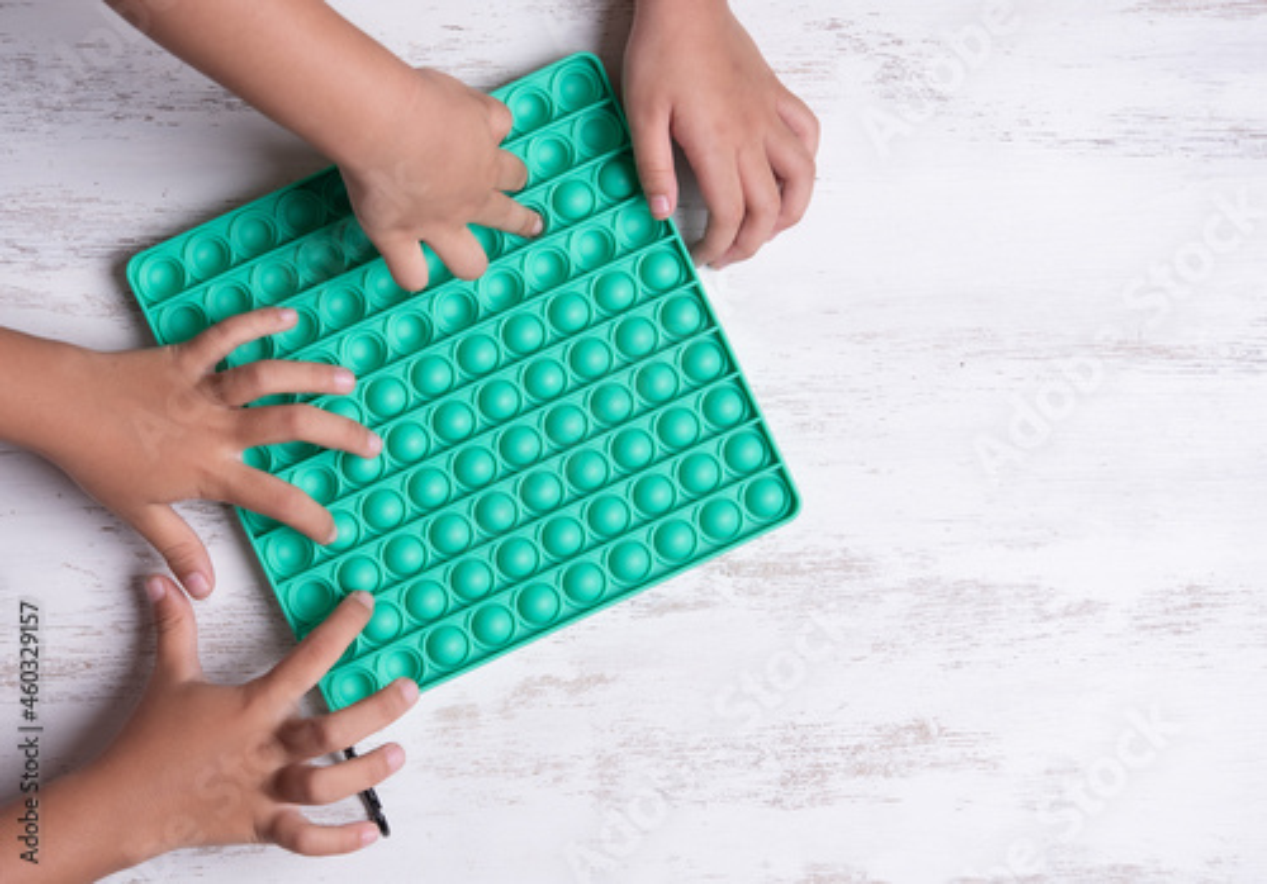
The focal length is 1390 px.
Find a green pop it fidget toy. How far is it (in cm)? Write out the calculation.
Position in the image: (492, 404)
Opposite edges: (138, 257), (776, 525)
Apparent size = √((776 - 138)² + (525 - 257)²) = 692 px
Physical size ≈ 27.5 cm
Depth = focal length · physical size / apparent size = 1390 · 27.5 / 692 = 55.2 cm
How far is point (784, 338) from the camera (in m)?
0.57
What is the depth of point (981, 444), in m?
0.57
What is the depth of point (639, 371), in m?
0.55
